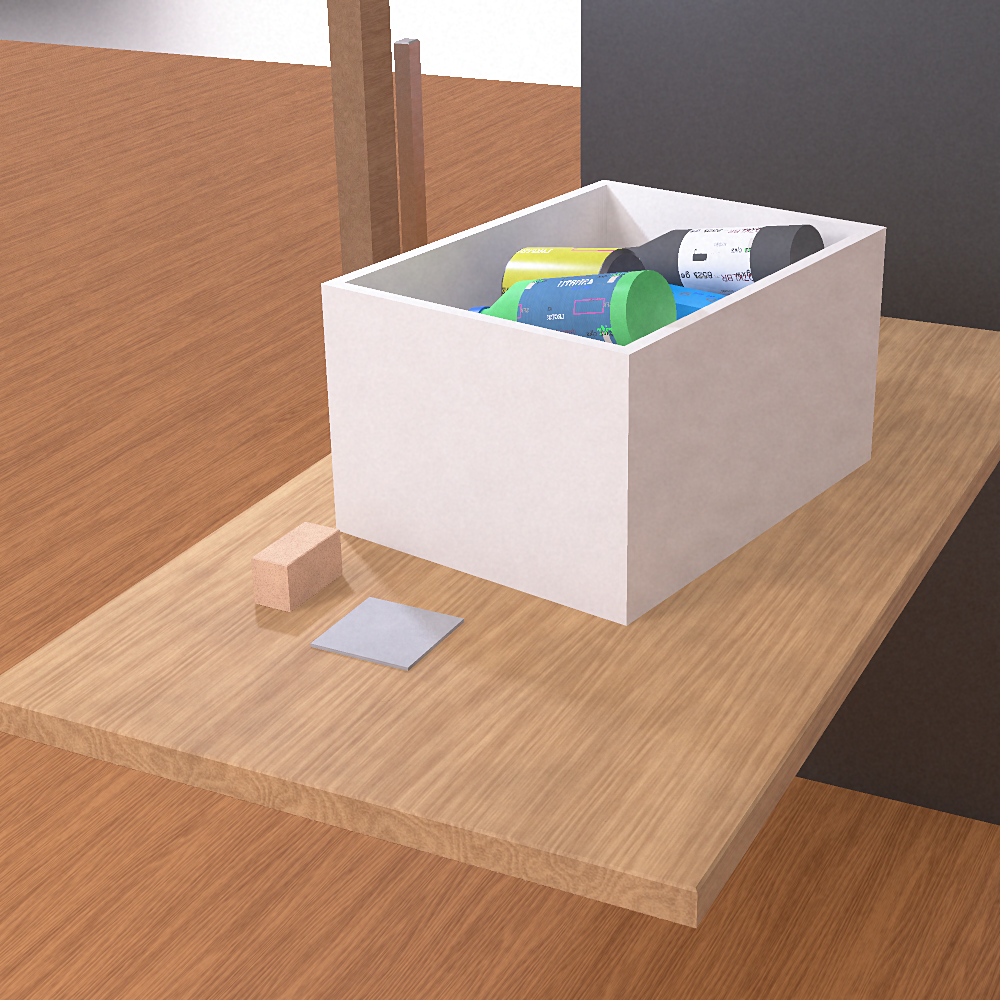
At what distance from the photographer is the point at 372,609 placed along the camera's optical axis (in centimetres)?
143.9

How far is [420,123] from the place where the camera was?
409.8 centimetres

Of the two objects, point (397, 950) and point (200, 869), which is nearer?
point (397, 950)

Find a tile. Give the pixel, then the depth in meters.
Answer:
(388, 633), 1.403 meters

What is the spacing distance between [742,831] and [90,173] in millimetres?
4515

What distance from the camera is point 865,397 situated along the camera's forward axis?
1659mm

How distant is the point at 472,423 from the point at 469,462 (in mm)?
34

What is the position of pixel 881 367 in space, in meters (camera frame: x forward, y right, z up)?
(1.921, 0.397, 0.138)

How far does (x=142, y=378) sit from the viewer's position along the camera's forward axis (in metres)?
3.752

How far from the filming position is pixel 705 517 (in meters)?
1.472

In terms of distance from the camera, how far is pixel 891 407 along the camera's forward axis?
5.962ft

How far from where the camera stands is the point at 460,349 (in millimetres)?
1422

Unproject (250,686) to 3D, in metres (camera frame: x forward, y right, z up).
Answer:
(1.340, -0.181, -0.135)

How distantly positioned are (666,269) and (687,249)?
0.028 meters

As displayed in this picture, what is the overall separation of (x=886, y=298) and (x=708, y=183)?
0.791ft

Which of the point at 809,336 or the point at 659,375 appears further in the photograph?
the point at 809,336

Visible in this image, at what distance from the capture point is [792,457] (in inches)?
61.83

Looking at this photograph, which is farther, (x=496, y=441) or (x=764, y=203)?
(x=764, y=203)
